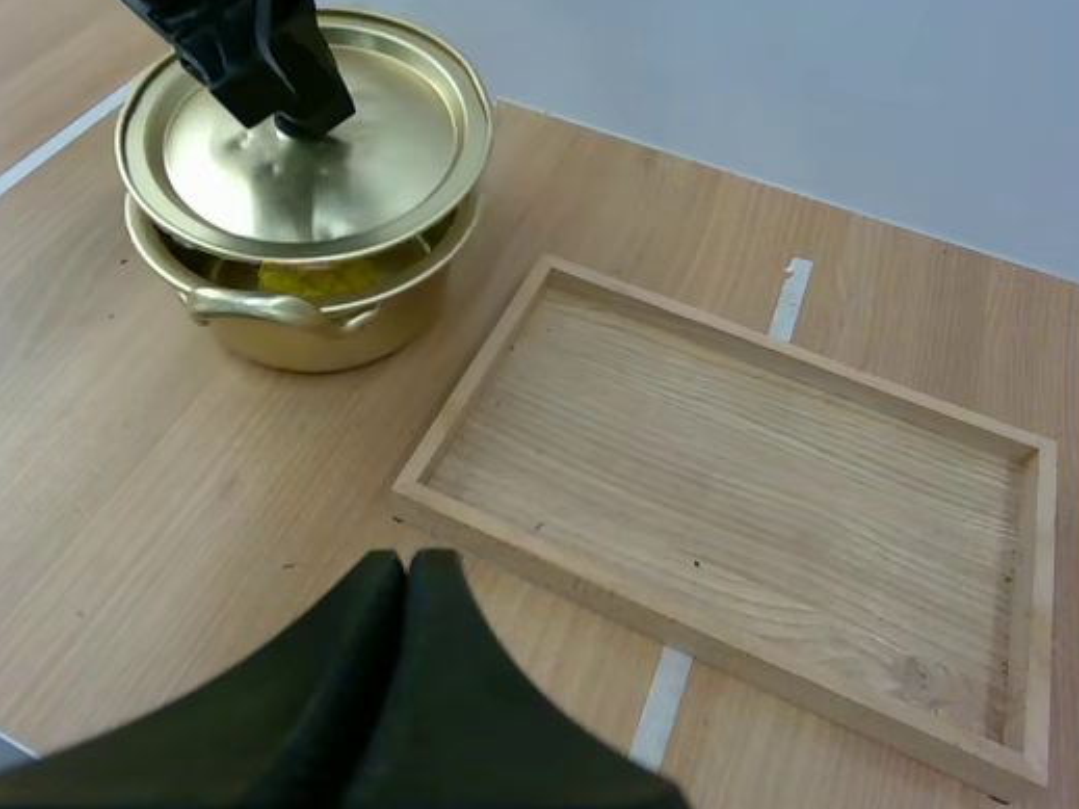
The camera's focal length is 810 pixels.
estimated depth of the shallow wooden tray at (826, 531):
34.9 cm
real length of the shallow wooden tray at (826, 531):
25.7 cm
